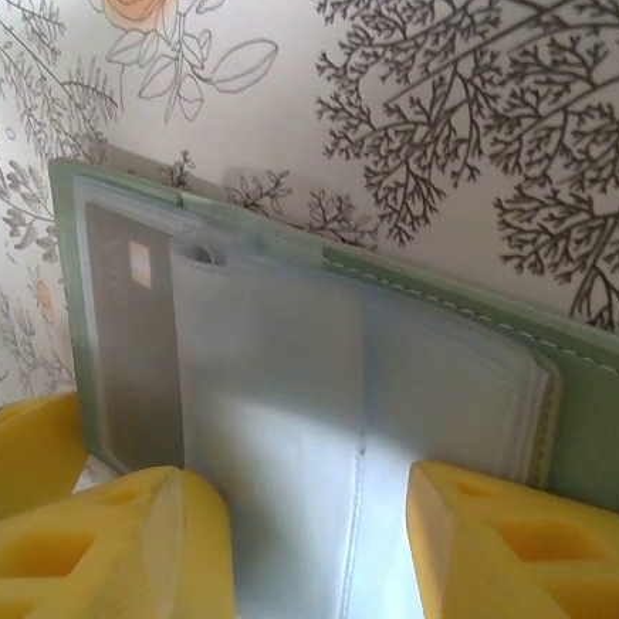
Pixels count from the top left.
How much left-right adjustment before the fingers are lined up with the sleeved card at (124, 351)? 4.8 centimeters to the left.
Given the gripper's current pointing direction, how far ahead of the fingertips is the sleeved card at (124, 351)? 6.5 centimeters.
